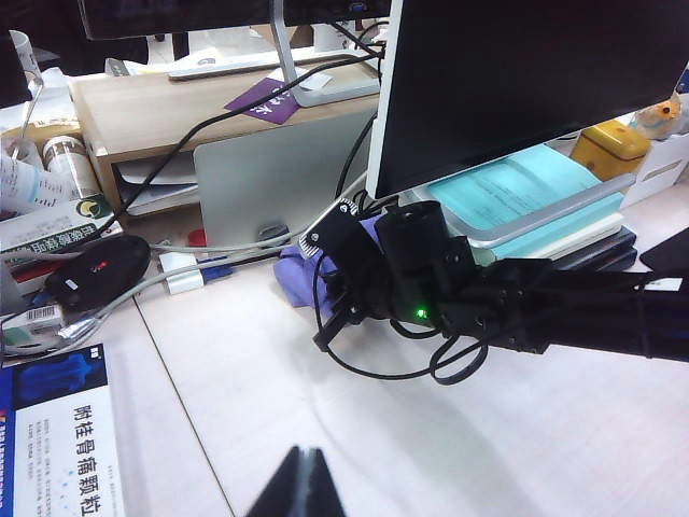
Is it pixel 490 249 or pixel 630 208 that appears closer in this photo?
pixel 490 249

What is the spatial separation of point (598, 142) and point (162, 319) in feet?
2.091

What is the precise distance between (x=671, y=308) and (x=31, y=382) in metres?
0.523

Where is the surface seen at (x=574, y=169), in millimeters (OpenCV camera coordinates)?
(308, -126, 685)

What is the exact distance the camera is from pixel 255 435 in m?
0.460

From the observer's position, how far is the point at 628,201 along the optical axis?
80.4 cm

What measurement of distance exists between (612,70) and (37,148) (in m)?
0.733

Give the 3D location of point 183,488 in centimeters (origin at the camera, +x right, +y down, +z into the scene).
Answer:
(-14.5, 19.5, 42.0)

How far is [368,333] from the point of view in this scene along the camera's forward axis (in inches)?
22.20

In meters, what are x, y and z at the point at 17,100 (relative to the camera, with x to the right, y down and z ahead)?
(-0.437, -0.207, 0.637)

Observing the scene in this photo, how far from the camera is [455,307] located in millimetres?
396

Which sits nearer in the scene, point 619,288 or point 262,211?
point 619,288

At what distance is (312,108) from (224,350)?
35.6cm

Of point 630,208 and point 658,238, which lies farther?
point 630,208

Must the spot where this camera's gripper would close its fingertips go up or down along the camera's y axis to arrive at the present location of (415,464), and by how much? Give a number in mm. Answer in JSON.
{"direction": "down", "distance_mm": 152}

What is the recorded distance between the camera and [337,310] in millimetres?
512

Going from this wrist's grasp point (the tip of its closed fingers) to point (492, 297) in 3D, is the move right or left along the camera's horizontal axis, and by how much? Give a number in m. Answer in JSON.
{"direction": "right", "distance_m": 0.117}

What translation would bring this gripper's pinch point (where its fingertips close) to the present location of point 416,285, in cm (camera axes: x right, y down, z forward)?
(6.2, -1.6, 32.0)

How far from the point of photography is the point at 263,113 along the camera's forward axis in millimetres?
647

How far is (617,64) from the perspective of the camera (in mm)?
556

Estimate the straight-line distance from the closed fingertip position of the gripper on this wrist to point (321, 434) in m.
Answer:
0.395

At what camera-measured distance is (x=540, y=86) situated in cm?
49.6

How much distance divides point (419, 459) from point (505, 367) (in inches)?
6.06

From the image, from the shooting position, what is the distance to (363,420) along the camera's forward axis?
482 millimetres

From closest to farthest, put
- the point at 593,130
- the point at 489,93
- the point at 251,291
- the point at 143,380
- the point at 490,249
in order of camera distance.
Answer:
the point at 489,93
the point at 143,380
the point at 490,249
the point at 251,291
the point at 593,130

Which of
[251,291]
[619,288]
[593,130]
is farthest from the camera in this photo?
[593,130]

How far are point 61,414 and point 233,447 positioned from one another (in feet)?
0.499
